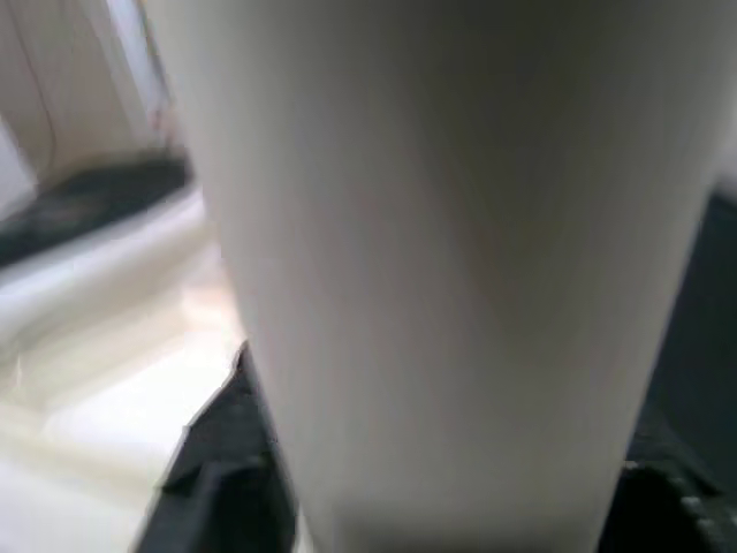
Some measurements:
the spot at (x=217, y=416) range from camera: 6.5 centimetres
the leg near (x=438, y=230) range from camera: 4.0 centimetres
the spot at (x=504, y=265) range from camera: 4.2 centimetres
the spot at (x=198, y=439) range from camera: 6.2 centimetres
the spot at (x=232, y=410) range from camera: 6.6 centimetres
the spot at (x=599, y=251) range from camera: 4.2 centimetres
